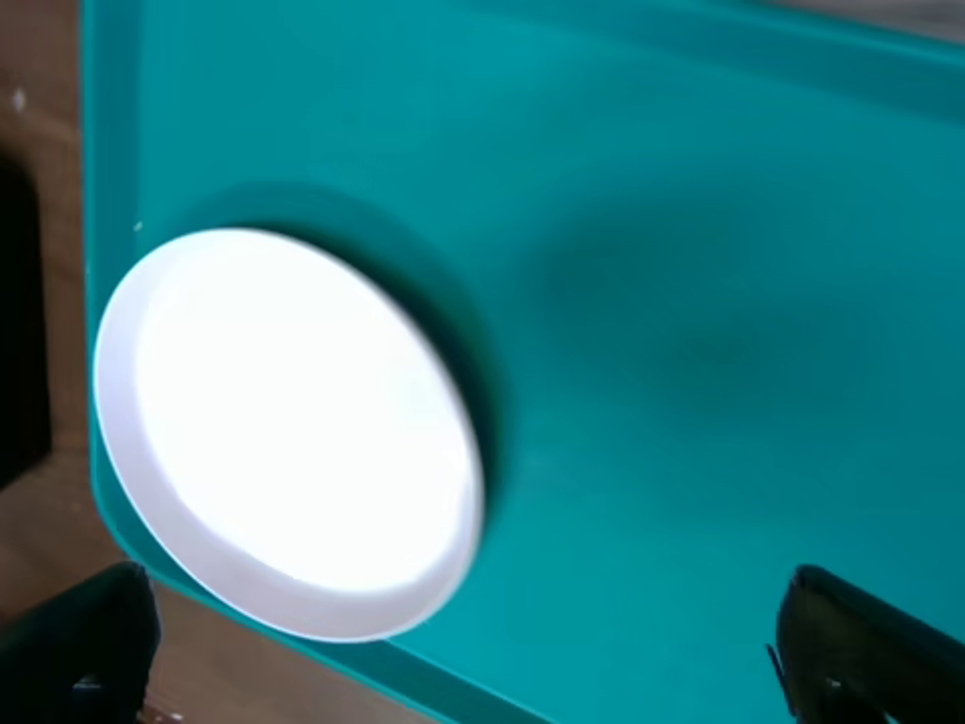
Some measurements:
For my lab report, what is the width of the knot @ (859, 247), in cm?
No knot in view, so I can't say.

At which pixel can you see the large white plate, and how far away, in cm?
(292, 431), 29.6 centimeters

